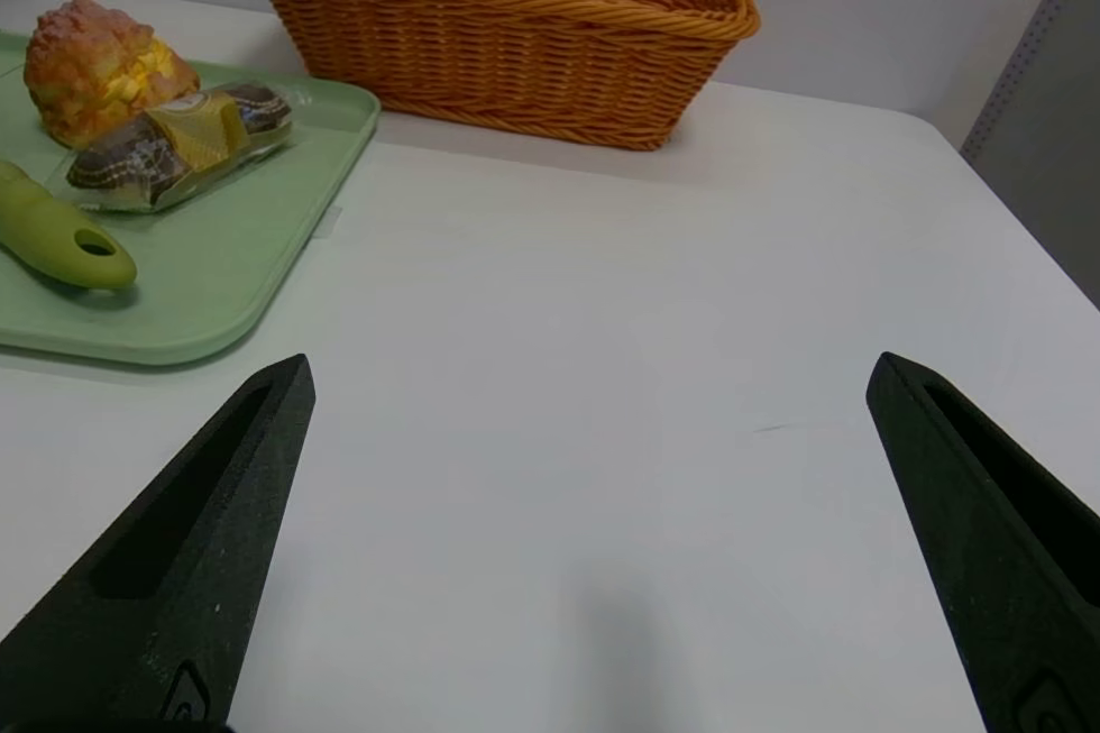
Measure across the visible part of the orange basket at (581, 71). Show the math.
True span ≈ 23.7 cm
Edges: (313, 75), (711, 75)
Span in pixels = 711 - 313 = 398 px
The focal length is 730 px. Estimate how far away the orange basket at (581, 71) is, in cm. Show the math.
Distance = focal length * true span / span in pixels = 730 * 23.7 / 398 = 43.5 cm
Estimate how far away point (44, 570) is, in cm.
19.8
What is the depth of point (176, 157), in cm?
32.6
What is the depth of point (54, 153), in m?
0.36
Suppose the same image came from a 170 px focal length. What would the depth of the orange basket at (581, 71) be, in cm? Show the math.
Distance = focal length * true span / span in pixels = 170 * 23.7 / 398 = 10.1 cm
